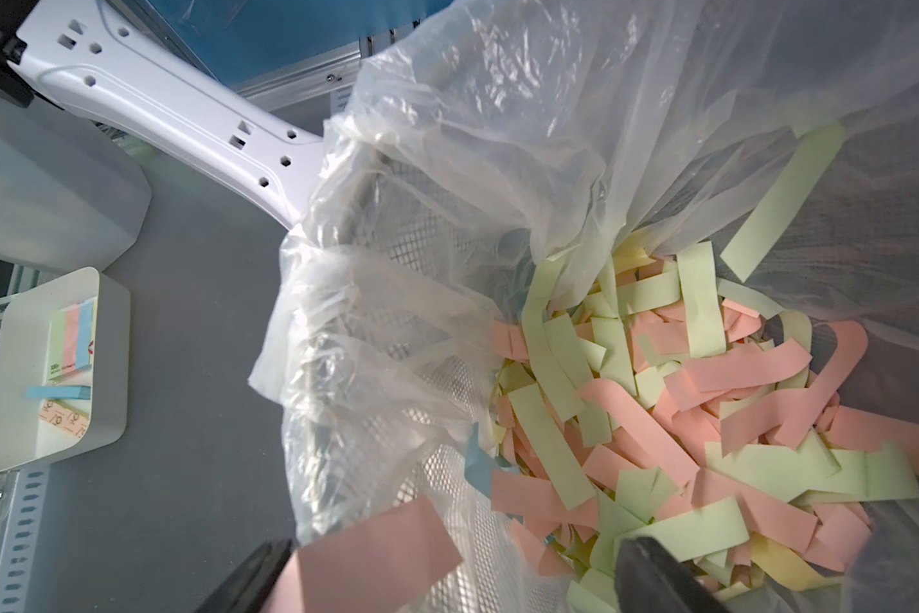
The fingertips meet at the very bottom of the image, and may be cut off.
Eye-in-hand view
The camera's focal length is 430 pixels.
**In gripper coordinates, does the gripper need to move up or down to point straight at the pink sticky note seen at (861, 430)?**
down

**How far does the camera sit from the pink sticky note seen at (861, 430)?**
around 8.4 in

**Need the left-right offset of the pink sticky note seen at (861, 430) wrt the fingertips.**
7.9 in to the right

